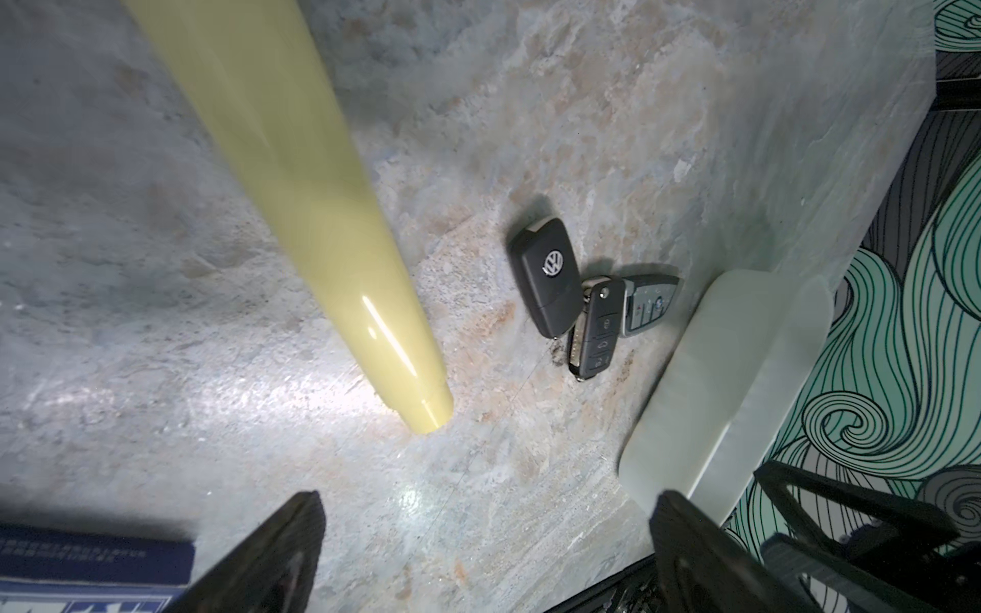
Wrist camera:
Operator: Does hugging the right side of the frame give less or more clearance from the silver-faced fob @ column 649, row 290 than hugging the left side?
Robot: less
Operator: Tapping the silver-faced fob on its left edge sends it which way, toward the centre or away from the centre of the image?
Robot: away from the centre
